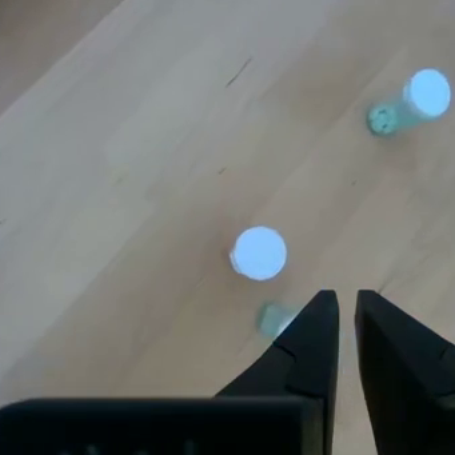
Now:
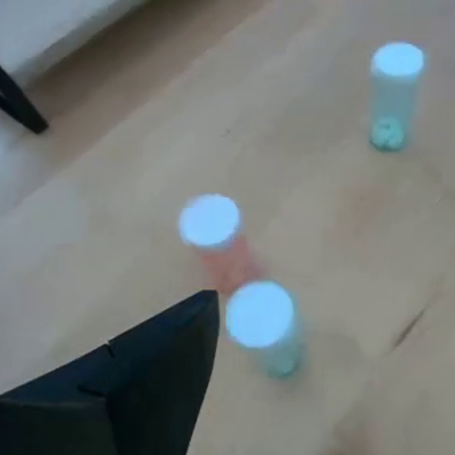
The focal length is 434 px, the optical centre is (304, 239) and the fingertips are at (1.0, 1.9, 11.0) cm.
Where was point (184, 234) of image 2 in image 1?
[238, 267]
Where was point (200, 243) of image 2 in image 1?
[254, 279]
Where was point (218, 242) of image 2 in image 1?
[268, 278]
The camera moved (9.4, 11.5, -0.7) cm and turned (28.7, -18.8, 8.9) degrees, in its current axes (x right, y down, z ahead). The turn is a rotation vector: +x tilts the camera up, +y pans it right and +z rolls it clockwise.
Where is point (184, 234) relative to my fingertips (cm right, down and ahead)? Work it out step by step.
In image 1: (238, 267)
Lens distortion: small
Without the rotation = (238, 267) rotated by (-28.7, 18.8, -8.9) degrees = (412, 517)
Parallax in y = 517 − 234 = 283 px
Pixels from centre = 517 − 239 = 278 px
Depth = (focal length × move down − pixels from centre × move ahead) / parallax = (434 × 11.5 − 278 × (-0.7)) / 283 = (4991 − (-194.6)) / 283 = 5185.6 / 283 = 18.3 cm
Right of the camera = (x − centre x) × depth / focal length = (184 − 304) × 18.3 / 434 = -5.1 cm
Down from the camera = (y − centre y) × depth / focal length = (234 − 239) × 18.3 / 434 = -0.2 cm
From the fingertips = (right, down, depth) − fingertips = (-5.1, -0.2, 18.3) − (1.0, 1.9, 11.0) = (-6.1, -2.1, 7.3) cm
Is that point where the fingertips would close? no
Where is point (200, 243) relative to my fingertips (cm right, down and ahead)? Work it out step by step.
In image 1: (254, 279)
Lens distortion: small
Without the rotation = (254, 279) rotated by (-28.7, 18.8, -8.9) degrees = (434, 533)
Parallax in y = 533 − 243 = 290 px
Pixels from centre = 533 − 239 = 294 px
Depth = (focal length × move down − pixels from centre × move ahead) / parallax = (434 × 11.5 − 294 × (-0.7)) / 290 = (4991 − (-205.8)) / 290 = 5196.8 / 290 = 17.9 cm
Right of the camera = (x − centre x) × depth / focal length = (200 − 304) × 17.9 / 434 = -4.3 cm
Down from the camera = (y − centre y) × depth / focal length = (243 − 239) × 17.9 / 434 = 0.2 cm
From the fingertips = (right, down, depth) − fingertips = (-4.3, 0.2, 17.9) − (1.0, 1.9, 11.0) = (-5.3, -1.7, 6.9) cm
Is that point where the fingertips would close? no
